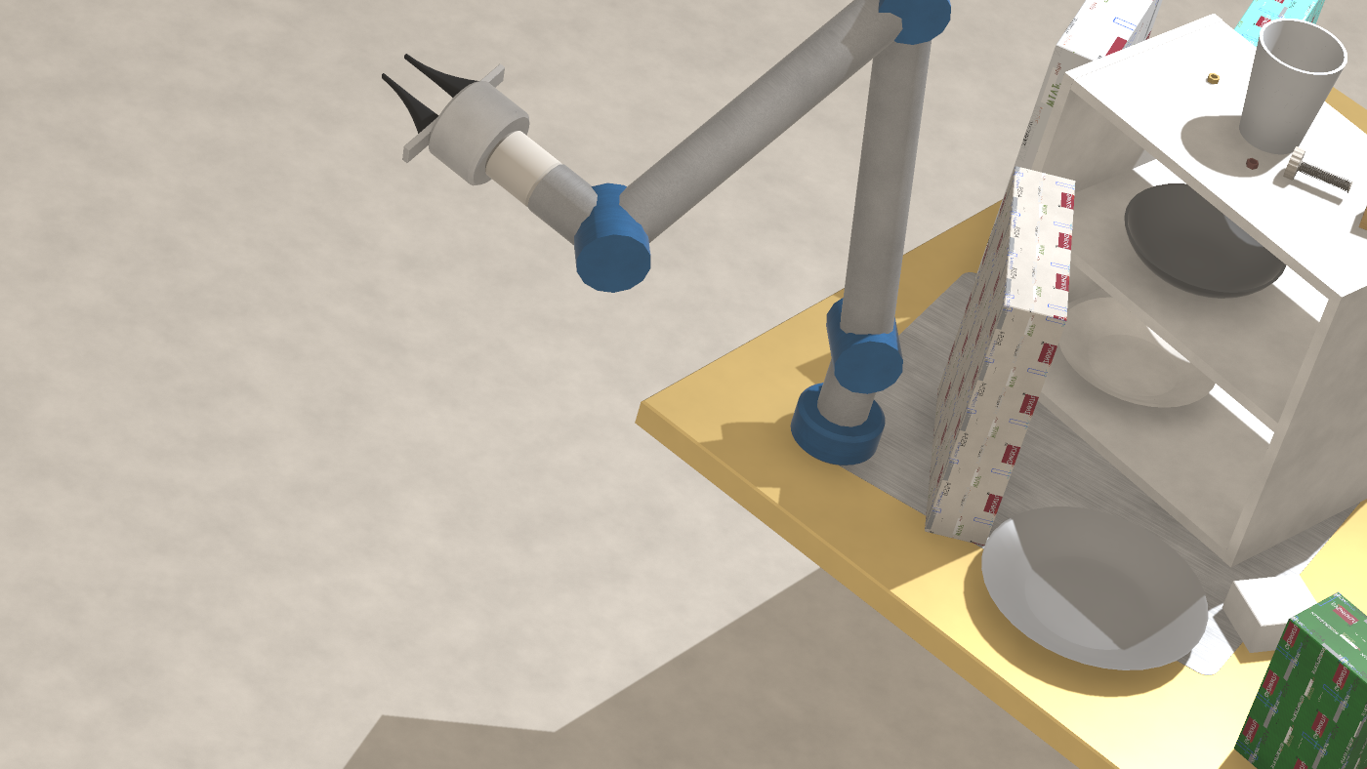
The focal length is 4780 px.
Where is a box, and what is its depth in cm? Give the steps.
Pixel: (1001, 355)
Edge pixels: (940, 534), (1063, 178)
Apparent size = sqrt((1063 - 940)**2 + (534 - 178)**2) = 377 px
Actual size ~ 33.2 cm
Distance from the camera = focal length * actual size / apparent size = 4780 * 33.2 / 377 = 420.9 cm
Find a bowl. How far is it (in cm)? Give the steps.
Pixel: (1197, 244)
Edge pixels: (1132, 198), (1250, 293)
Apparent size = sqrt((1250 - 1132)**2 + (293 - 198)**2) = 151 px
Actual size ~ 13.8 cm
Distance from the camera = focal length * actual size / apparent size = 4780 * 13.8 / 151 = 436.8 cm
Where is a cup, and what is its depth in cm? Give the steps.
Pixel: (1289, 83)
Edge pixels: (1249, 141), (1316, 24)
Apparent size = sqrt((1316 - 1249)**2 + (141 - 24)**2) = 135 px
Actual size ~ 11.8 cm
Distance from the camera = focal length * actual size / apparent size = 4780 * 11.8 / 135 = 417.8 cm
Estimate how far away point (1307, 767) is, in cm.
403.5
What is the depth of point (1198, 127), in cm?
421.8
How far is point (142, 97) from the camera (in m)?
5.765
